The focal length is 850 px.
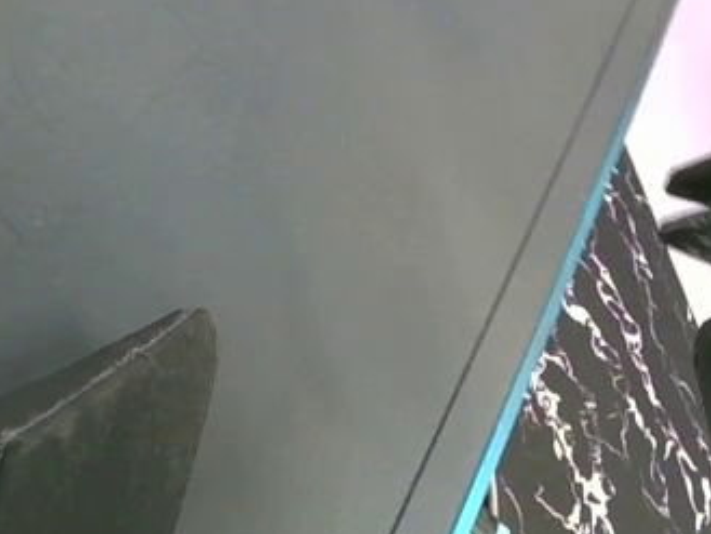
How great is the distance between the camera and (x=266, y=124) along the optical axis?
20.8 centimetres

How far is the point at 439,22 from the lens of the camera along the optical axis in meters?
0.251

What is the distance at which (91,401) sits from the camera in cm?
10.6

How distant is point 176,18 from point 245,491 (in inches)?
4.28

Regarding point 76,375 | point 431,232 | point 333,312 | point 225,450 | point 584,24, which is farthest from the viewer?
point 584,24

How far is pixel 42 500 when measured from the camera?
95 millimetres

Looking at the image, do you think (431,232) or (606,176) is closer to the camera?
(431,232)

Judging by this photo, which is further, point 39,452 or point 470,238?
point 470,238

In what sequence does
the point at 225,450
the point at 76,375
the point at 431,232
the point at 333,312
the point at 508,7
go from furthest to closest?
the point at 508,7, the point at 431,232, the point at 333,312, the point at 225,450, the point at 76,375

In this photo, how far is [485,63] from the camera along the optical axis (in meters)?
0.258

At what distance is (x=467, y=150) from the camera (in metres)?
0.244

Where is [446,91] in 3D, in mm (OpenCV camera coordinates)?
(27, -52, 246)

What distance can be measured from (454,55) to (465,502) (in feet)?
0.425

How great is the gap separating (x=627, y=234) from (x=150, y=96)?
0.702 metres

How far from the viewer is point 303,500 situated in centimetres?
18.9

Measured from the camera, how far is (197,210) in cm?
19.3

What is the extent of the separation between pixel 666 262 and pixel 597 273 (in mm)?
121

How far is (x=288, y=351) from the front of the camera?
196mm

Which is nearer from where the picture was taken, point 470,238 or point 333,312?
point 333,312

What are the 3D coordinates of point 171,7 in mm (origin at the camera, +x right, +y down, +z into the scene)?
(-43, -61, 202)

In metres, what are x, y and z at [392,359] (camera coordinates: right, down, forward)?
(0.010, 0.023, 0.211)

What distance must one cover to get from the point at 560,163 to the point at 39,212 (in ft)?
0.522

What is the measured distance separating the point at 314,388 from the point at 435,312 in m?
0.042
